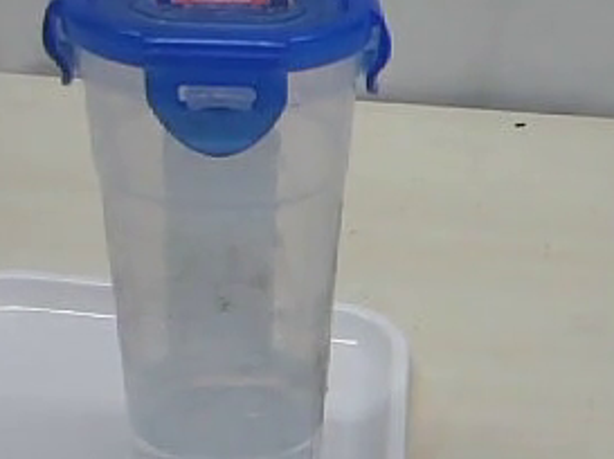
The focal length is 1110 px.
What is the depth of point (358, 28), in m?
0.276
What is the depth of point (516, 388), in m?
0.456
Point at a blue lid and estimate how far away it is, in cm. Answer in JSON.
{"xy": [232, 14], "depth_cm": 28.0}
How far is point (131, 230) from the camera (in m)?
0.304
